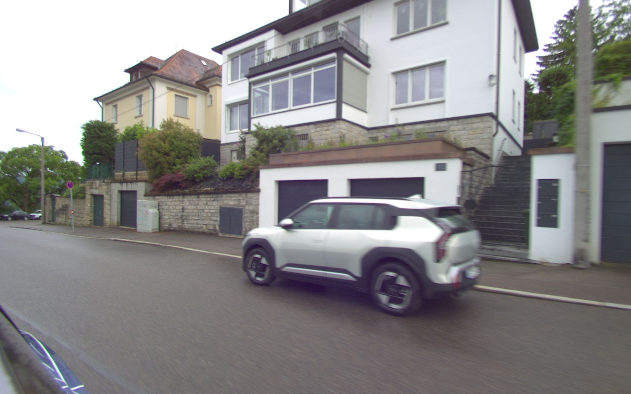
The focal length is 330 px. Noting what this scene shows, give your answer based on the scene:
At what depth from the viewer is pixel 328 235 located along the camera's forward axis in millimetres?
4993

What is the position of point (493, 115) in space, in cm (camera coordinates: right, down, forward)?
(721, -311, 1295)

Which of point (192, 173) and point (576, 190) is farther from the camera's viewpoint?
point (192, 173)

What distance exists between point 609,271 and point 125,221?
72.9 feet

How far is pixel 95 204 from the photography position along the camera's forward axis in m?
23.0

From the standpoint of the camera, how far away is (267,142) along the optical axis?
550 inches

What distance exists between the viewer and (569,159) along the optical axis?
6.84 meters

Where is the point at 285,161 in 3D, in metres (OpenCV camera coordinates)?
(-0.92, -1.23, 12.13)

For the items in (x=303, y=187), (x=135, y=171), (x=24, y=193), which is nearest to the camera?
(x=303, y=187)

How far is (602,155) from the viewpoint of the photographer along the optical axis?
6.53 metres

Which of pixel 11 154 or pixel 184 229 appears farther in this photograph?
pixel 11 154

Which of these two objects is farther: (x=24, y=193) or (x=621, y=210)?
(x=24, y=193)

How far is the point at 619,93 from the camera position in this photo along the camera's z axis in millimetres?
8436

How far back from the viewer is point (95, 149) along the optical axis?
23.9 m

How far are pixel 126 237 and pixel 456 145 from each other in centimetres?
1478

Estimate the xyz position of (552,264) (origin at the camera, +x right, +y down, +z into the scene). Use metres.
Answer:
(5.09, 1.40, 6.90)

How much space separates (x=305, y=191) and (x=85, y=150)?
68.1 feet

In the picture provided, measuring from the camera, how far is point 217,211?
1417cm

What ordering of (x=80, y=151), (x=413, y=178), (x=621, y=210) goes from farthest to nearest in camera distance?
1. (x=80, y=151)
2. (x=413, y=178)
3. (x=621, y=210)

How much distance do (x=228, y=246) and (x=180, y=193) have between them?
596 cm

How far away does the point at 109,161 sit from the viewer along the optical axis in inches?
966

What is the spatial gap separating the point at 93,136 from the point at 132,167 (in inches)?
284

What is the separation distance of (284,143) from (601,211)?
34.8ft
